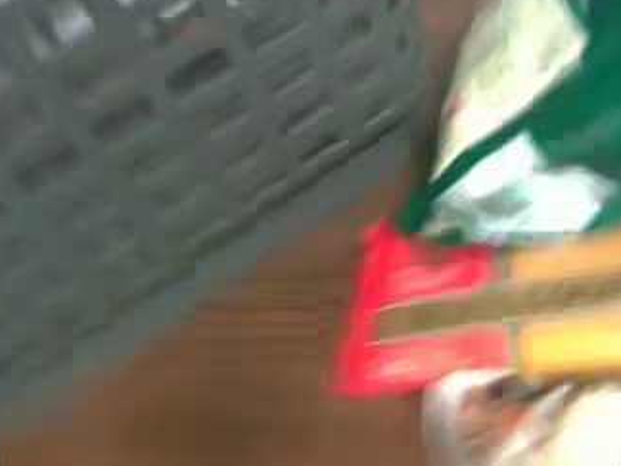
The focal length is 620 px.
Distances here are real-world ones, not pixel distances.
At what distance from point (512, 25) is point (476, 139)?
53 millimetres

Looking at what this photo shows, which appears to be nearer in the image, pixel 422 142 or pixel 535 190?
pixel 535 190

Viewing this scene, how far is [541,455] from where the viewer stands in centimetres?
19.3

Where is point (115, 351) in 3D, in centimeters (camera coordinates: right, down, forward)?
(-10.6, 6.5, 33.8)

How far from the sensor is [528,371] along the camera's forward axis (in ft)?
0.724

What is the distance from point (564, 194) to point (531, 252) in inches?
0.99

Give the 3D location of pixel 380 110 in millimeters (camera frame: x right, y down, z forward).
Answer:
(37, -65, 331)

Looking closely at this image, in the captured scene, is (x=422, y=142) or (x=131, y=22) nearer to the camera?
(x=131, y=22)

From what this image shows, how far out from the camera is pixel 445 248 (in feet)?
0.875

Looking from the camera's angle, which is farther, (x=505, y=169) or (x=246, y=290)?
(x=246, y=290)

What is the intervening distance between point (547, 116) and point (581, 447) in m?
0.116

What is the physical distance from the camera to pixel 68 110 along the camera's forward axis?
0.812ft

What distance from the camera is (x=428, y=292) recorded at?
25.3 centimetres

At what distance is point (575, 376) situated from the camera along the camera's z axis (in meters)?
0.215

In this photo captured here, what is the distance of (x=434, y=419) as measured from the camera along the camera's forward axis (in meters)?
0.246

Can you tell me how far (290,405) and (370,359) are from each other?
0.164 ft

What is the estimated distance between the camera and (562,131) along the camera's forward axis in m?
0.224

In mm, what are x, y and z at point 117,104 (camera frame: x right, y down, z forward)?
(-79, -53, 257)

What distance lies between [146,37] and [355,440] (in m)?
0.182

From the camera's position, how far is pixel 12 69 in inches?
9.03

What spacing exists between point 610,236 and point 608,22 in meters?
0.078
